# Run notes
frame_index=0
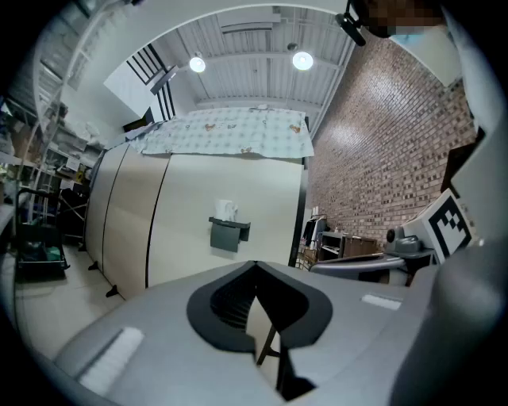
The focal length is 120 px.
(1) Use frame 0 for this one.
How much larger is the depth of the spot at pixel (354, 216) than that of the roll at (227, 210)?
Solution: Around 4.6ft.
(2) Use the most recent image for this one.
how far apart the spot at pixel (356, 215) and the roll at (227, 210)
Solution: Around 8.1ft.
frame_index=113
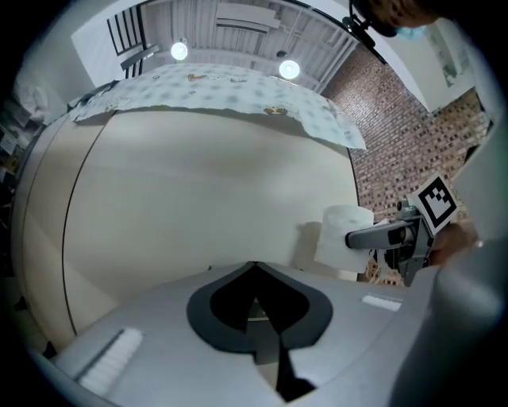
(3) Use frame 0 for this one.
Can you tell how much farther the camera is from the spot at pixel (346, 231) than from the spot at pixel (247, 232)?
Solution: Around 4.9ft.
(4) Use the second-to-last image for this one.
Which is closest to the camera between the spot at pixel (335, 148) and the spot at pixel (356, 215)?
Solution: The spot at pixel (356, 215).
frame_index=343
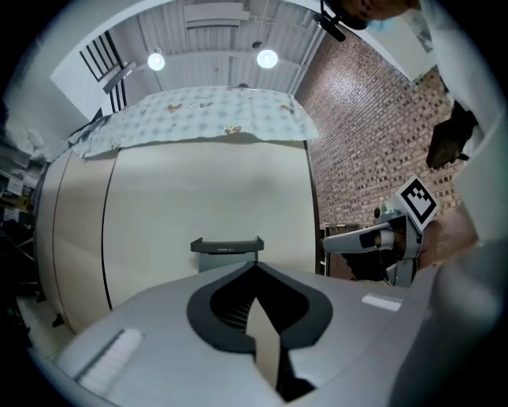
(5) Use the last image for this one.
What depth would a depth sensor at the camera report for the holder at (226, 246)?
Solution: Around 0.9ft.
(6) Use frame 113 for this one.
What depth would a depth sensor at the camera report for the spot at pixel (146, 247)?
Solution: Around 0.6ft.
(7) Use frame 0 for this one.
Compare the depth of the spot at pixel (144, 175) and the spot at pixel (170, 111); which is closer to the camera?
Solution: The spot at pixel (144, 175).
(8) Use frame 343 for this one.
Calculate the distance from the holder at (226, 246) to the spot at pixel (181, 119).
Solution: Around 1.9ft.
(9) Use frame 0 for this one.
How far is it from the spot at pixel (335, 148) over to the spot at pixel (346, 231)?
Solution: Around 8.0ft.
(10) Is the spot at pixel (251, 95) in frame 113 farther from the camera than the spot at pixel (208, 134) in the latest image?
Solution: No.
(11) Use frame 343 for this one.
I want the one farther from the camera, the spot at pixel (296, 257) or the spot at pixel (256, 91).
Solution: The spot at pixel (256, 91).
